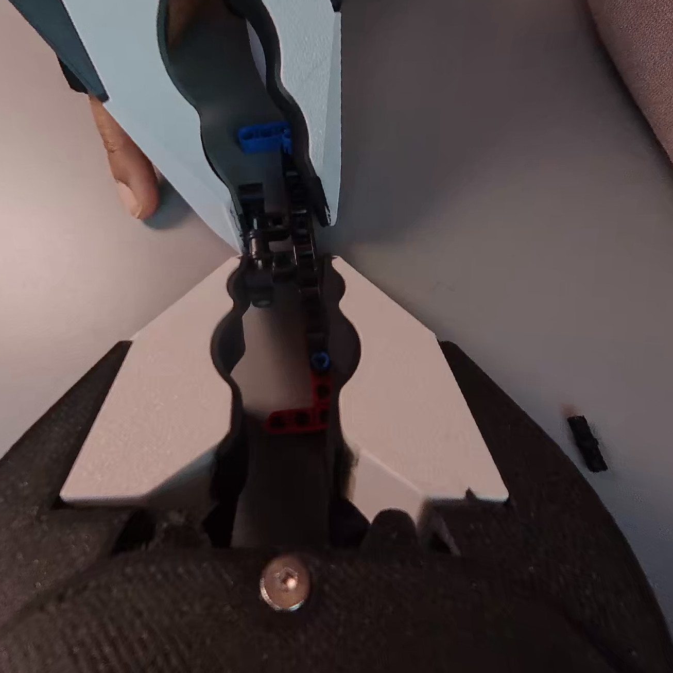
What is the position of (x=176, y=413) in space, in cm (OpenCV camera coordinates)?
(-3.0, 1.4, 7.5)

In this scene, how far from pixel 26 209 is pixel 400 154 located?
158mm

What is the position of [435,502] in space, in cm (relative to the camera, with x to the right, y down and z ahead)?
(1.4, 2.5, 6.8)

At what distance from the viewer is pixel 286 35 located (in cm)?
11.2

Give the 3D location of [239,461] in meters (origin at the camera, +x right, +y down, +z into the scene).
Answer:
(-0.018, 0.022, 0.076)

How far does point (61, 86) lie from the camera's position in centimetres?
17.0

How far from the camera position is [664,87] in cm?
15.7

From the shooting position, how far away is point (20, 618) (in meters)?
0.047

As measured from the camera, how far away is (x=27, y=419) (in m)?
0.141

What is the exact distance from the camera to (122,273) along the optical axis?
0.501 feet

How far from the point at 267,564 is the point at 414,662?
0.019 metres

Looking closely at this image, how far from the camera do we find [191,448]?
0.229 ft

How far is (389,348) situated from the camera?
95 mm

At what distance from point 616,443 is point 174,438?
0.449 ft

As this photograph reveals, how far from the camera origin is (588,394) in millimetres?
148
